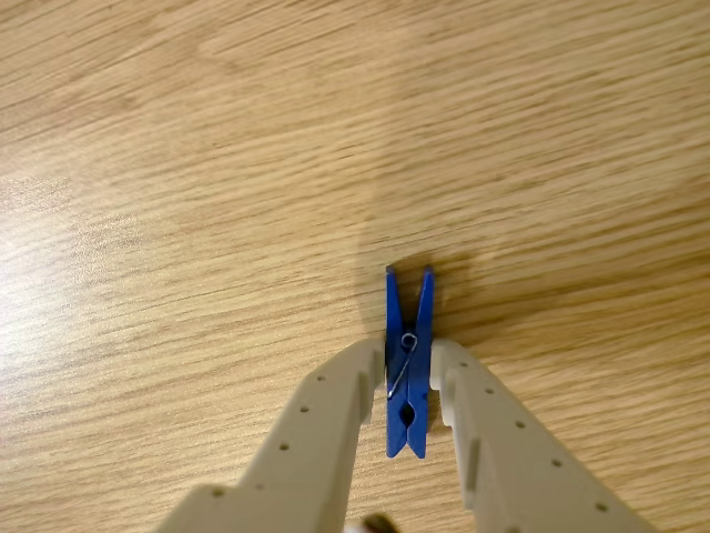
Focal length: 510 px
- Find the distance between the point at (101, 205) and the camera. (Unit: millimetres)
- I'd estimate 142 millimetres.
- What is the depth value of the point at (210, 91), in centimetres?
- 13.0 centimetres or so.
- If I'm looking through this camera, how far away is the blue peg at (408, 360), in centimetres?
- It's about 13.2 centimetres away.
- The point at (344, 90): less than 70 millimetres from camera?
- No
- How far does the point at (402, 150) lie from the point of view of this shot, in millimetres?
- It's about 128 millimetres away.
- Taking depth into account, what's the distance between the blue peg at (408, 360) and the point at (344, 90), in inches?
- That's roughly 2.9 inches.
